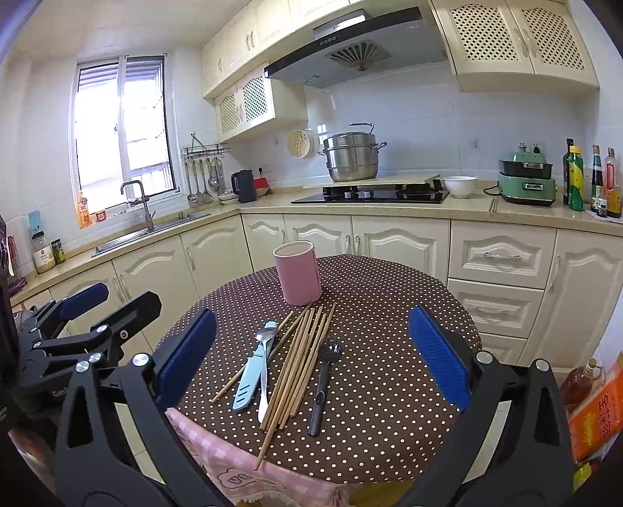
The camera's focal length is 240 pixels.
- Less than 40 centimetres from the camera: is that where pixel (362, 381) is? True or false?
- true
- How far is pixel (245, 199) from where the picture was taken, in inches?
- It's roughly 66.2 inches from the lens.
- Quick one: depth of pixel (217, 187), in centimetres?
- 190.1 centimetres from the camera.
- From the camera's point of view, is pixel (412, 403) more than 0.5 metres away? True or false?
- false
